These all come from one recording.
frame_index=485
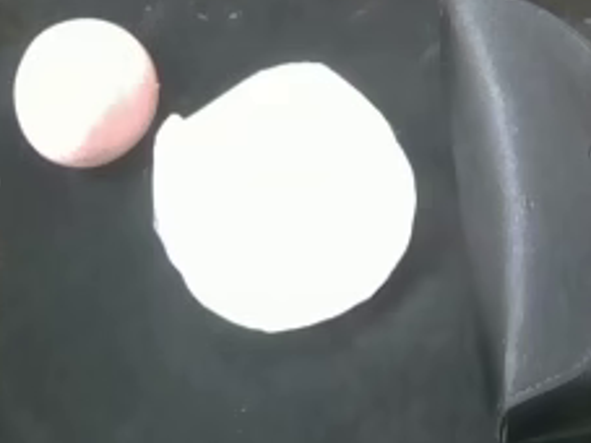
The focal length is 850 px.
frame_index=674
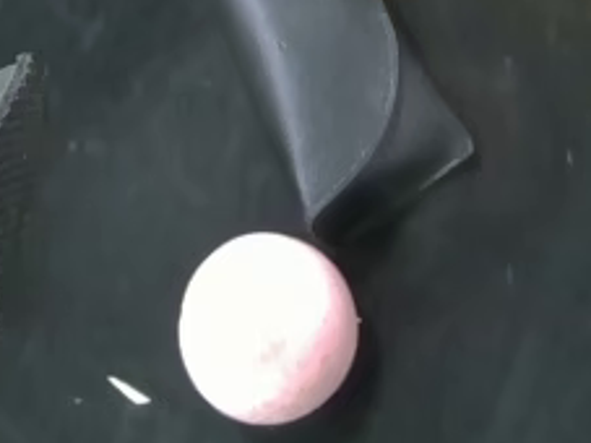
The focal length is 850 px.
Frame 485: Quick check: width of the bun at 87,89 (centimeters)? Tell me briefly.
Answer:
Just about 7 cm.
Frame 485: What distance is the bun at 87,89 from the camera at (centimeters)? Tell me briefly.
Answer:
Approximately 38 cm.
